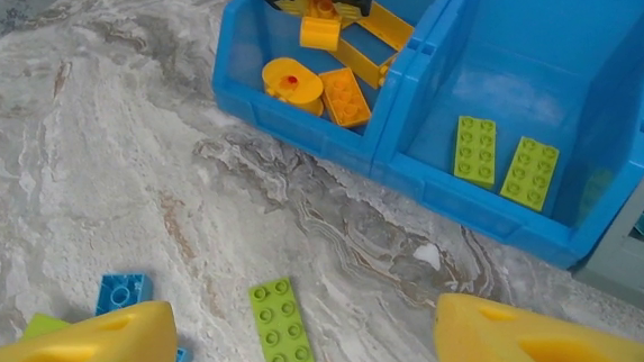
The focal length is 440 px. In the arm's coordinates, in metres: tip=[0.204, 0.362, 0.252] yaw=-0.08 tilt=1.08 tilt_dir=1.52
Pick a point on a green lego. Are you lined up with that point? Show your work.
Green lego: at (277, 311)
Where the gripper would land if it went straight down: below the image
Gap right in the image ≈ -0.031 m
Gap up in the image ≈ 0.069 m
Image right, in the arm's axes = (cos(yaw), sin(yaw)) = (cos(-0.08), sin(-0.08)) = (0.997, -0.080)
Image up, in the arm's axes = (-sin(yaw), cos(yaw)) = (0.080, 0.997)
Move = gap right · image right + gap up · image up = -0.031 · (0.997, -0.080) + 0.069 · (0.080, 0.997) = (-0.025, 0.071) m
Target = tip + move = (0.204, 0.362) + (-0.025, 0.071) = (0.179, 0.433) m
Length of the move = √((-0.025)² + 0.071²) = 0.075 m
Lined up (within 0.02 m)? 0.075 ≥ 0.02, so no
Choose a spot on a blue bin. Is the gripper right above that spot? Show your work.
Blue bin: at (541, 44)
Where the gripper would land if it went straight down: below the image
Gap right in the image ≈ 0.229 m
Gap up in the image ≈ 0.312 m
Image right, in the arm's axes = (cos(yaw), sin(yaw)) = (cos(-0.08), sin(-0.08)) = (0.997, -0.080)
Image up, in the arm's axes = (-sin(yaw), cos(yaw)) = (0.080, 0.997)
Move = gap right · image right + gap up · image up = 0.229 · (0.997, -0.080) + 0.312 · (0.080, 0.997) = (0.253, 0.293) m
Target = tip + move = (0.204, 0.362) + (0.253, 0.293) = (0.457, 0.655) m
Length of the move = √(0.253² + 0.293²) = 0.387 m
Lined up (within 0.02 m)? 0.387 ≥ 0.02, so no
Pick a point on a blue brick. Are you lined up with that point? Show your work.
Blue brick: at (121, 289)
Where the gripper would land if it went straight down: below the image
Gap right in the image ≈ -0.142 m
Gap up in the image ≈ 0.083 m
Image right, in the arm's axes = (cos(yaw), sin(yaw)) = (cos(-0.08), sin(-0.08)) = (0.997, -0.080)
Image up, in the arm's axes = (-sin(yaw), cos(yaw)) = (0.080, 0.997)
Move = gap right · image right + gap up · image up = -0.142 · (0.997, -0.080) + 0.083 · (0.080, 0.997) = (-0.135, 0.094) m
Target = tip + move = (0.204, 0.362) + (-0.135, 0.094) = (0.069, 0.456) m
Length of the move = √((-0.135)² + 0.094²) = 0.165 m
Lined up (within 0.02 m)? 0.165 ≥ 0.02, so no
